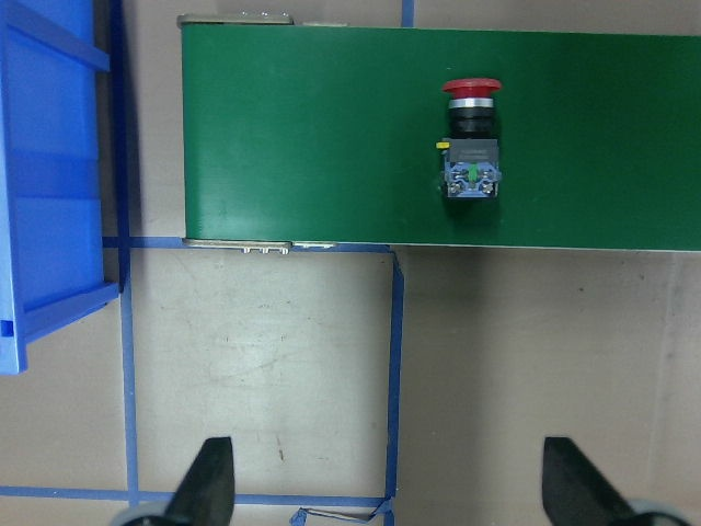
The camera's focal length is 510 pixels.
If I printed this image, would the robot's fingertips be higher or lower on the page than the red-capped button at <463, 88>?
lower
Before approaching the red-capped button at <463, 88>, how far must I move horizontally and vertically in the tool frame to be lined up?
6.1 centimetres right, 15.6 centimetres up
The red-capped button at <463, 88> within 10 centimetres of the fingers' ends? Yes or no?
no
